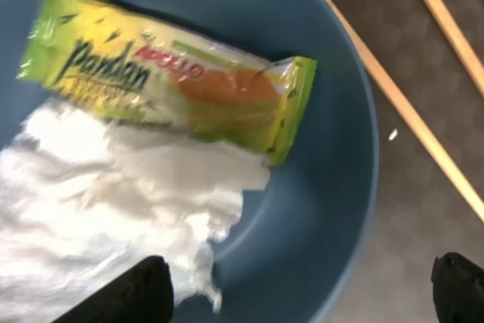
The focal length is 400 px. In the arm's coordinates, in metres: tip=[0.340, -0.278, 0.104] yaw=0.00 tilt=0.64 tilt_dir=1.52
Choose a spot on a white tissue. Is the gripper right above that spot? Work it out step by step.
White tissue: at (104, 195)
Where the gripper would land: (289, 242)
Error right in the image ≈ -0.082 m
Error up in the image ≈ 0.020 m
Image right, in the arm's axes = (cos(yaw), sin(yaw)) = (cos(0.00), sin(0.00)) = (1.000, 0.000)
Image up, in the arm's axes = (-sin(yaw), cos(yaw)) = (0.000, 1.000)
Move = error right * image right + error up * image up = -0.082 * (1.000, 0.000) + 0.020 * (0.000, 1.000) = (-0.082, 0.020) m
New position = tip + move = (0.340, -0.278) + (-0.082, 0.020) = (0.258, -0.258) m
Length of the move = sqrt((-0.082)^2 + 0.020^2) = 0.084 m
Lined up (within 0.02 m)? 0.084 >= 0.02, so no
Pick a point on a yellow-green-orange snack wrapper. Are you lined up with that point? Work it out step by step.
Yellow-green-orange snack wrapper: at (145, 72)
Where the gripper would land: (289, 242)
Error right in the image ≈ -0.068 m
Error up in the image ≈ 0.076 m
Image right, in the arm's axes = (cos(yaw), sin(yaw)) = (cos(0.00), sin(0.00)) = (1.000, 0.000)
Image up, in the arm's axes = (-sin(yaw), cos(yaw)) = (0.000, 1.000)
Move = error right * image right + error up * image up = -0.068 * (1.000, 0.000) + 0.076 * (0.000, 1.000) = (-0.068, 0.076) m
New position = tip + move = (0.340, -0.278) + (-0.068, 0.076) = (0.272, -0.202) m
Length of the move = sqrt((-0.068)^2 + 0.076^2) = 0.102 m
Lined up (within 0.02 m)? 0.102 >= 0.02, so no
